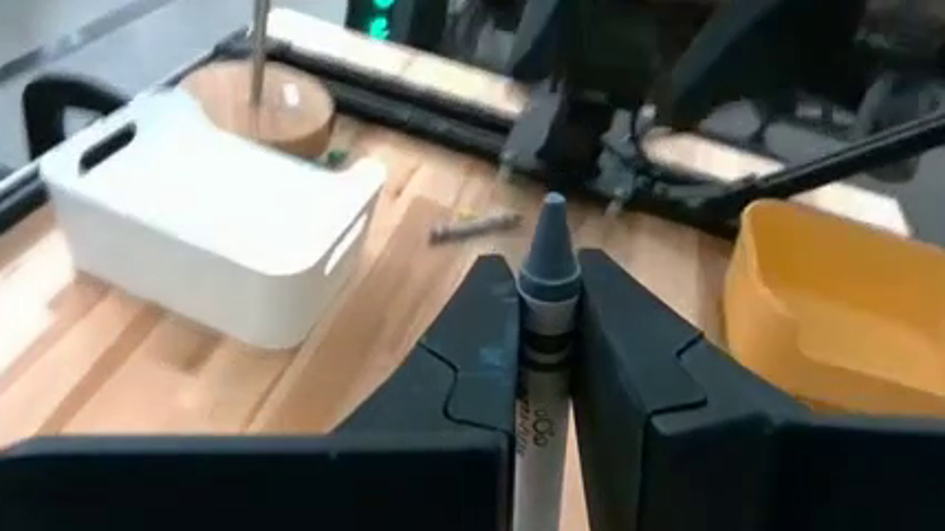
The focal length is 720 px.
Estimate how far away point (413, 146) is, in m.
0.700
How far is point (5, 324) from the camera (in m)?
0.442
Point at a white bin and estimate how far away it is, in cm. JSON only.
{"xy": [192, 197], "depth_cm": 55.9}
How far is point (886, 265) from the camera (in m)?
0.579
